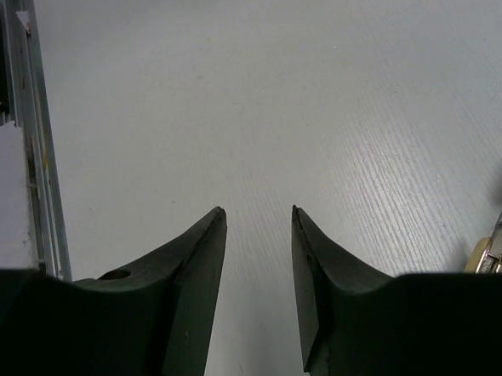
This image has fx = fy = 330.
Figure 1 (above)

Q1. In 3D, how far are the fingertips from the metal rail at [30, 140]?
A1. 40.7 centimetres

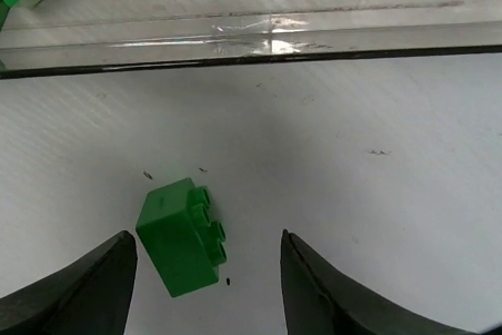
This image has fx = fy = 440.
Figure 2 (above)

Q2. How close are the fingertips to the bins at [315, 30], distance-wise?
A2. 8.4 centimetres

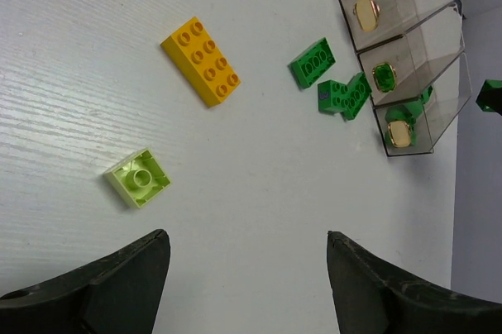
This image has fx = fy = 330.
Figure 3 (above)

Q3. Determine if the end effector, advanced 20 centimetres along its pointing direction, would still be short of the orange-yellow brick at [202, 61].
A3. no

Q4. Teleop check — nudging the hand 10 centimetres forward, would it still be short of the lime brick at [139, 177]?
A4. no

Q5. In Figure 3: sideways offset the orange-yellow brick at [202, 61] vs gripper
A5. 4.1 centimetres to the left

